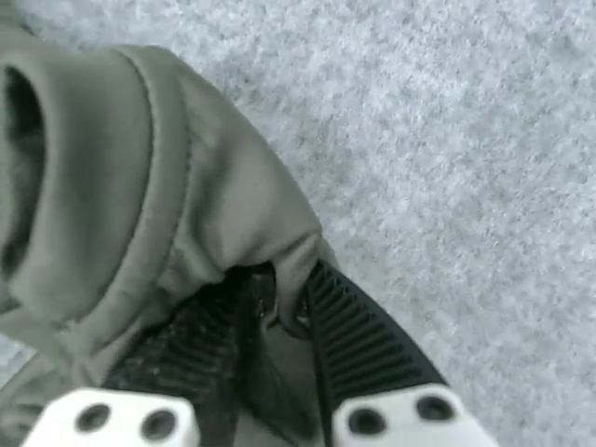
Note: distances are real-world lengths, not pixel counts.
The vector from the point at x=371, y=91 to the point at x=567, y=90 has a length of 7.4 cm.
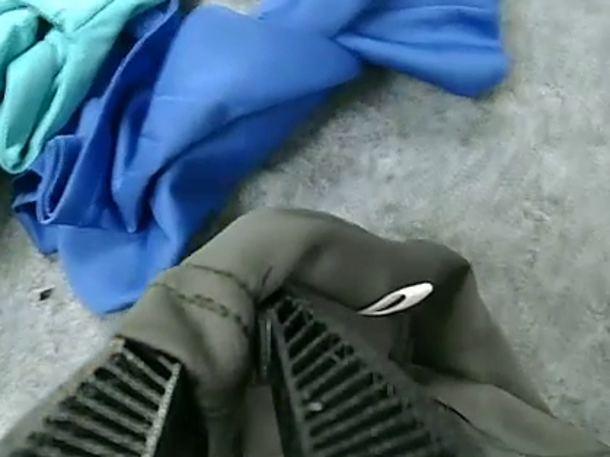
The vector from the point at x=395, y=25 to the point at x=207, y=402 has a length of 18.2 cm.
